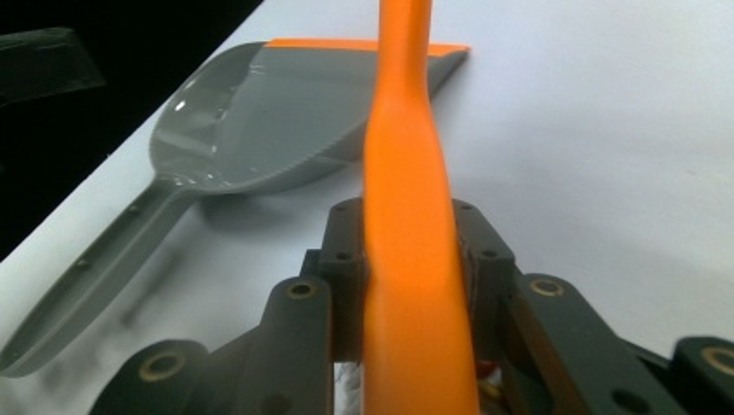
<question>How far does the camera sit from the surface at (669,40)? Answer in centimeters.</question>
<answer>Roughly 16 centimeters.</answer>
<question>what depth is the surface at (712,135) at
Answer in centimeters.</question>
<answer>Roughly 13 centimeters.</answer>
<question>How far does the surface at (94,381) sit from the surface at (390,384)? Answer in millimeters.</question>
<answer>Roughly 193 millimeters.</answer>
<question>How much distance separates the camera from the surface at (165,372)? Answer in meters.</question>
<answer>Roughly 0.06 meters.</answer>
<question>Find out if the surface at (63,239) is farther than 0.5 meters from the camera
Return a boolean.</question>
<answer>False</answer>
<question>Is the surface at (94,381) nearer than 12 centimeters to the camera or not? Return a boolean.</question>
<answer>False</answer>
